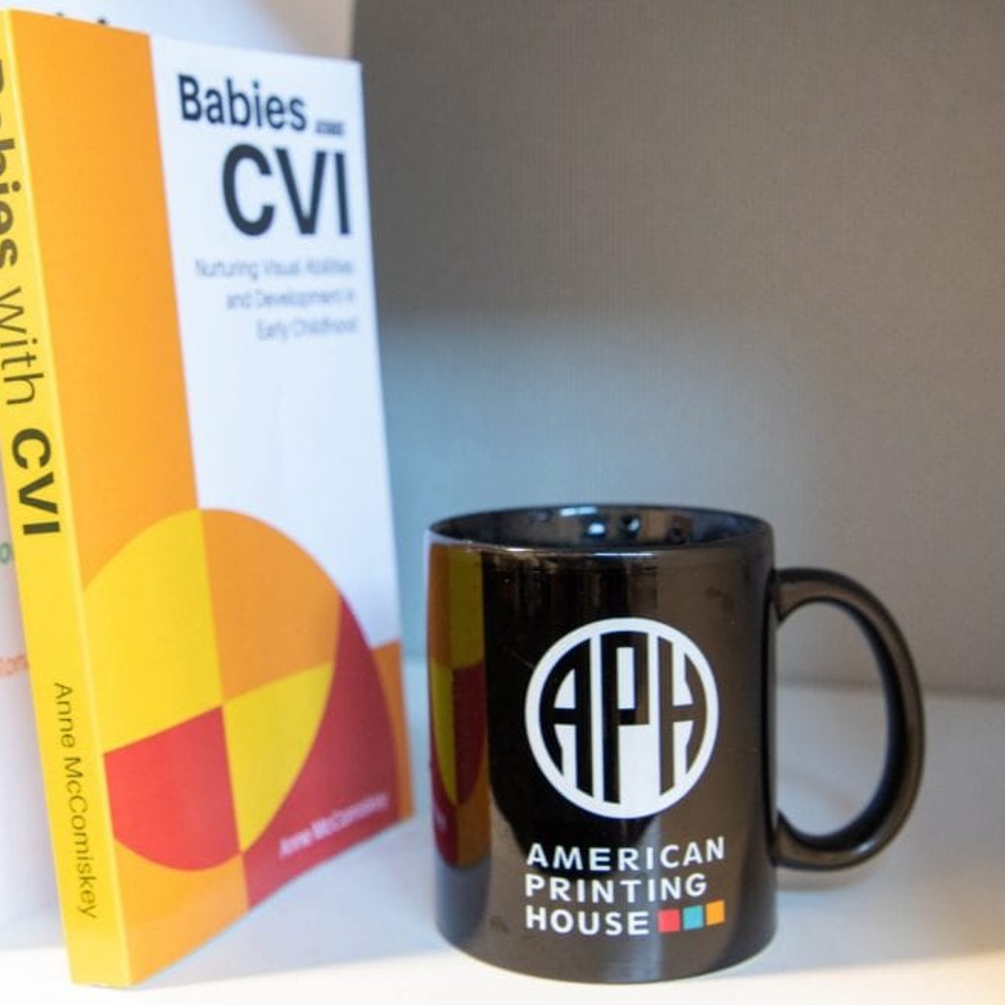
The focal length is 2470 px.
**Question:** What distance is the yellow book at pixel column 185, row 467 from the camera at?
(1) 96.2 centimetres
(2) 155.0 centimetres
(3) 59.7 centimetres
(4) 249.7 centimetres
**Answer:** (3) 59.7 centimetres

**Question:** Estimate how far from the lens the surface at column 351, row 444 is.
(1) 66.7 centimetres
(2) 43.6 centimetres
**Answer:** (1) 66.7 centimetres

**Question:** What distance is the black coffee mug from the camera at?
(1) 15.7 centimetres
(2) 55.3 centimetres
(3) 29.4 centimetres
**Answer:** (2) 55.3 centimetres

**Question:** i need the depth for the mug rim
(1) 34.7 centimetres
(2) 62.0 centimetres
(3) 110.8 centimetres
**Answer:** (2) 62.0 centimetres

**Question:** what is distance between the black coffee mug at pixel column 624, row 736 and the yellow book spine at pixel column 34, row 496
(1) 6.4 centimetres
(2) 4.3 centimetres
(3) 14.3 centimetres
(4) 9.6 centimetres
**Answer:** (3) 14.3 centimetres

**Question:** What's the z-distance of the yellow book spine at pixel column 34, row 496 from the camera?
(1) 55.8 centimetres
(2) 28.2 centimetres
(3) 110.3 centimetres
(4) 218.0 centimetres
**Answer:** (1) 55.8 centimetres

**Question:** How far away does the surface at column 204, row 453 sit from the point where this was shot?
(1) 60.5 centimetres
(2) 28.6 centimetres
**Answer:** (1) 60.5 centimetres

